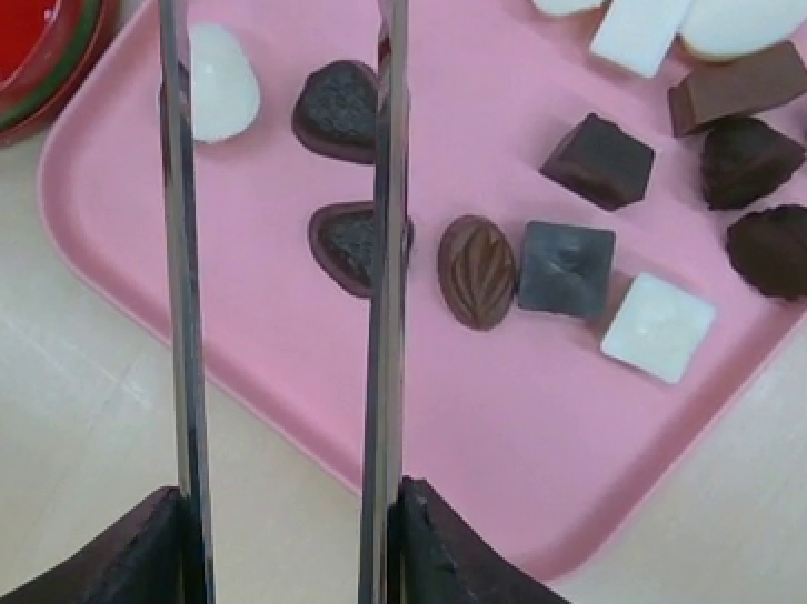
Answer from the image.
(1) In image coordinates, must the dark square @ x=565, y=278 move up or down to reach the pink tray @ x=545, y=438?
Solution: down
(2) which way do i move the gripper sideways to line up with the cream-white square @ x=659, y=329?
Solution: right
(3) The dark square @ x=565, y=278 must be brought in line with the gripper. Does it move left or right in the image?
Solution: left
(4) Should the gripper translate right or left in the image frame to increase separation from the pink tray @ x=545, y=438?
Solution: left
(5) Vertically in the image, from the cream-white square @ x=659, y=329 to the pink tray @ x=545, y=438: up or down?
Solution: down
